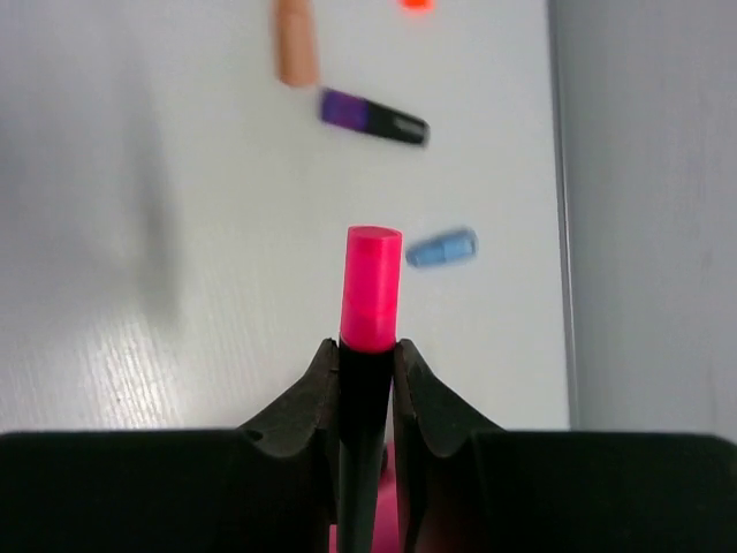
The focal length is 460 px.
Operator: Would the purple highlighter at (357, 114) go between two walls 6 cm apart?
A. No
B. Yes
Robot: B
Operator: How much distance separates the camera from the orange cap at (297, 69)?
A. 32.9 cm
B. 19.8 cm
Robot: A
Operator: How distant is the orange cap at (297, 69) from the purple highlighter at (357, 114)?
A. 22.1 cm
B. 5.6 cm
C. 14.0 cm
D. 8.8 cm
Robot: B
